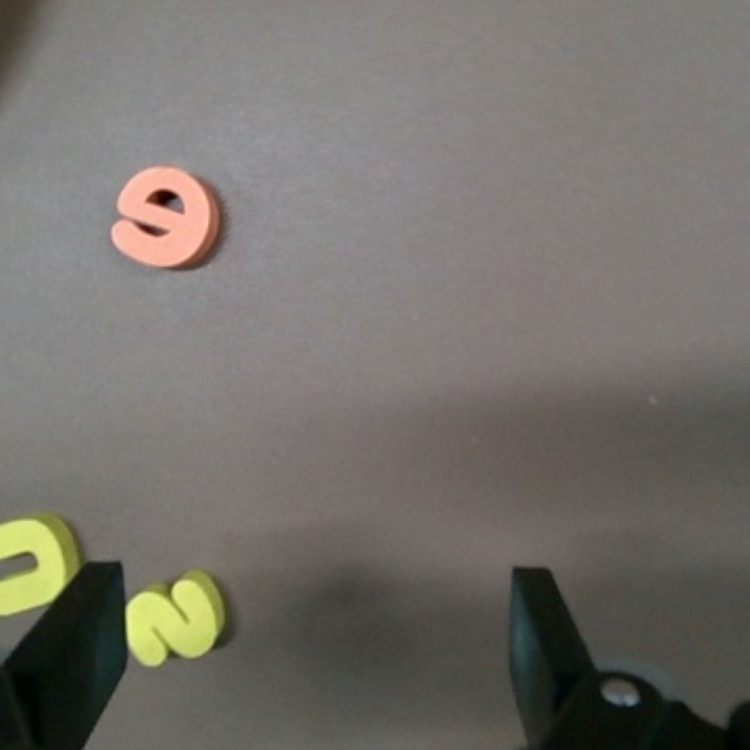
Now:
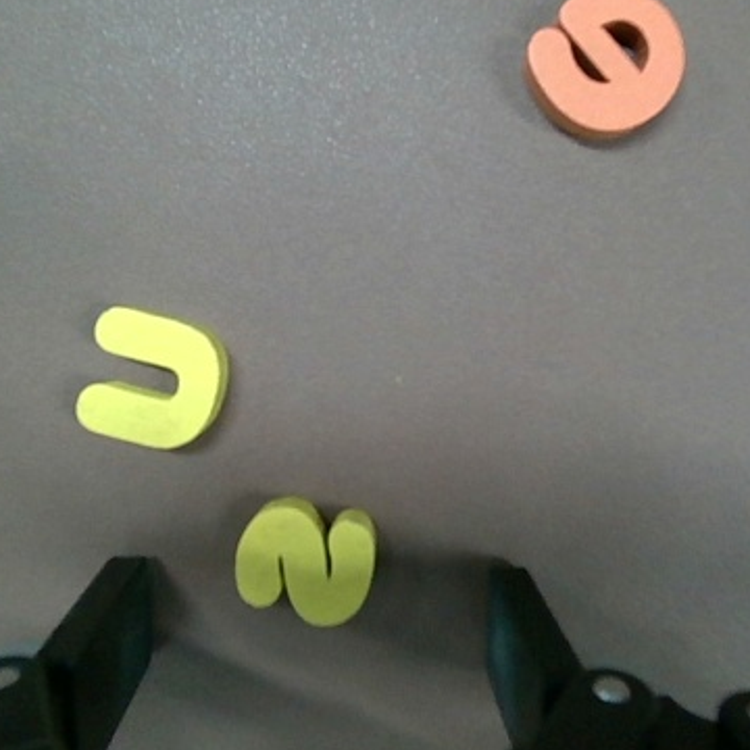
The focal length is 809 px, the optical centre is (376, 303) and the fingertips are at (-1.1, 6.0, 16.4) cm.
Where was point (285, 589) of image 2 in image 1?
[167, 644]
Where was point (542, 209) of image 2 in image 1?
[205, 316]
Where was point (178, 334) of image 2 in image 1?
[20, 527]
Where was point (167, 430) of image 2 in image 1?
[45, 589]
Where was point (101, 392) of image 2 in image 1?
out of view
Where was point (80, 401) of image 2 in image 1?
out of view
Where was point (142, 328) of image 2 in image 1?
out of view
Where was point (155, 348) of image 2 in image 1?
[12, 544]
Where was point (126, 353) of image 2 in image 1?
out of view
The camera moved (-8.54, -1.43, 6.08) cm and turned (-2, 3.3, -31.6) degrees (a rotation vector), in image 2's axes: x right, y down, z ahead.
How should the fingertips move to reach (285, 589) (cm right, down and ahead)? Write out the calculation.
Same point in image 1: (167, 644)
Lens distortion: small
Corrected for the turn = (167, 644) rotated by (2, -3.3, 31.6) degrees = (-22, 446)
Parallax in x = -22 - 285 = -307 px
Pixels from centre = -22 - 376 = -398 px
Depth = (focal length · move right - pixels from centre · move ahead) / parallax = (809 · (-8.54) - (-398) · 6.08) / (-307) = (-6908.86 - (-2419.84)) / (-307) = -4489.02 / (-307) = 14.6 cm
Right of the camera = (x - centre x) · depth / focal length = (285 - 376) · 14.6 / 809 = -1.6 cm
Down from the camera = (y - centre y) · depth / focal length = (589 - 303) · 14.6 / 809 = 5.2 cm
Offset = (right, down, depth) - fingertips = (-1.6, 5.2, 14.6) - (-1.1, 6.0, 16.4) = (-0.5, -0.8, -1.8) cm
If I closed now, would that point be between the fingertips? yes
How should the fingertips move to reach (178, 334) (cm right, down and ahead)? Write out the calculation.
Same point in image 1: (20, 527)
Lens distortion: small
Corrected for the turn = (20, 527) rotated by (2, -3.3, 31.6) degrees = (-93, 267)
Parallax in x = -93 - 178 = -271 px
Pixels from centre = -93 - 376 = -469 px
Depth = (focal length · move right - pixels from centre · move ahead) / parallax = (809 · (-8.54) - (-469) · 6.08) / (-271) = (-6908.86 - (-2851.52)) / (-271) = -4057.34 / (-271) = 15.0 cm
Right of the camera = (x - centre x) · depth / focal length = (178 - 376) · 15.0 / 809 = -3.7 cm
Down from the camera = (y - centre y) · depth / focal length = (334 - 303) · 15.0 / 809 = 0.6 cm
Offset = (right, down, depth) - fingertips = (-3.7, 0.6, 15.0) - (-1.1, 6.0, 16.4) = (-2.6, -5.4, -1.4) cm
If I closed now, would that point be between the fingertips? no
